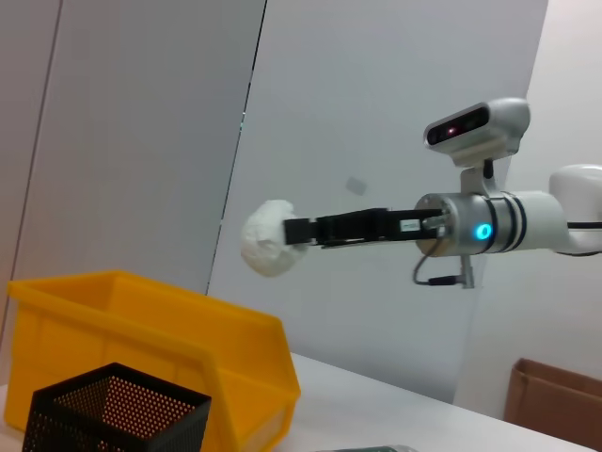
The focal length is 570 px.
The surface at (69,47) — depth in cm? Digits only. 53.0
How far off is the surface at (292,336) from whoever took this picture in cm? Digits only. 87.5
Please tell me the depth of the surface at (396,97) as seen from the camera. Answer in cm. Digits only. 83.2
What's the distance from my viewpoint to the surface at (427,273) in cm? Digits only. 82.3
What's the depth to the surface at (384,87) in cm? Digits only. 83.6
